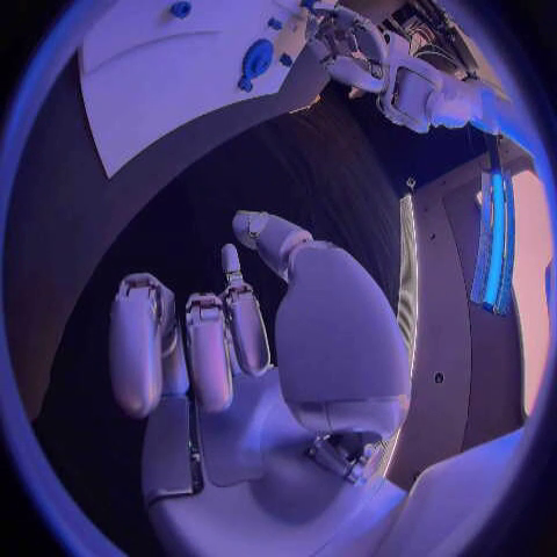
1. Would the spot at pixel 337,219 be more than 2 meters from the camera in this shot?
nope
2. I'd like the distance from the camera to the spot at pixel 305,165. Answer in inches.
38.3 inches, roughly.
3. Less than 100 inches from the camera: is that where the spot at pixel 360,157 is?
yep
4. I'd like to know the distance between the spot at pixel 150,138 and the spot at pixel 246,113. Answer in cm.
I'd say 24.0 centimeters.
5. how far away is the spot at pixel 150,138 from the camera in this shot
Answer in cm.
Roughly 13.9 centimeters.
